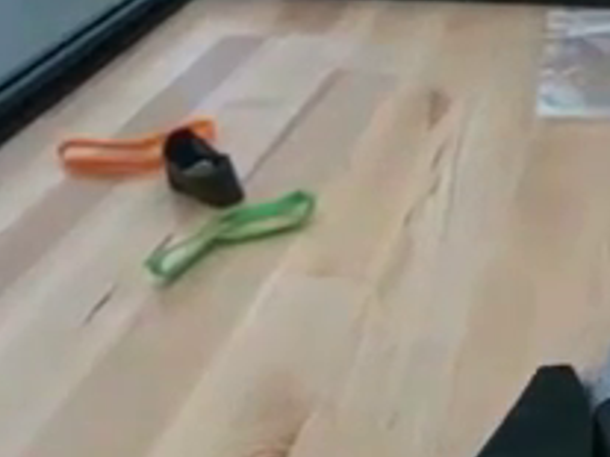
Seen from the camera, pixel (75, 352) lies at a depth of 0.376 meters.
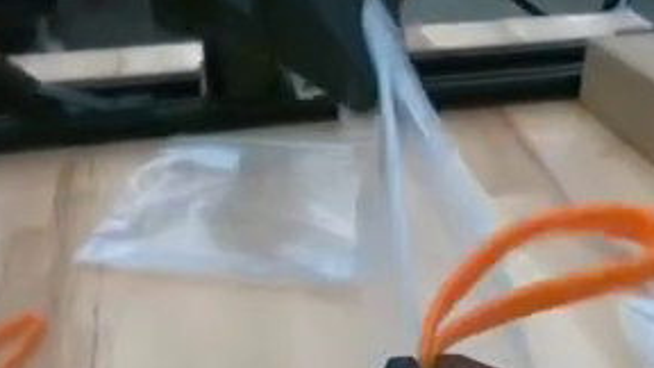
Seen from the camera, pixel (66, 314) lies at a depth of 0.367 meters.
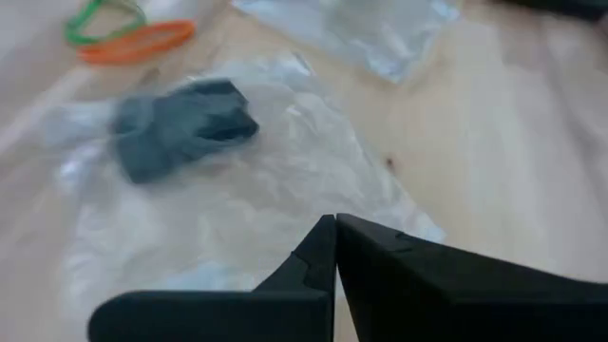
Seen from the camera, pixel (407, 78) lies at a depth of 0.241 meters.
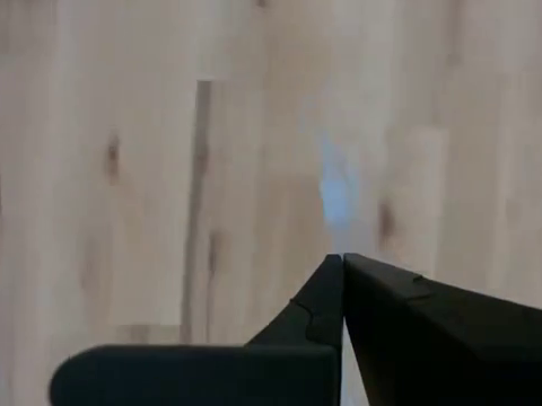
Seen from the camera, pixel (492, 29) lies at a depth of 0.253 meters.
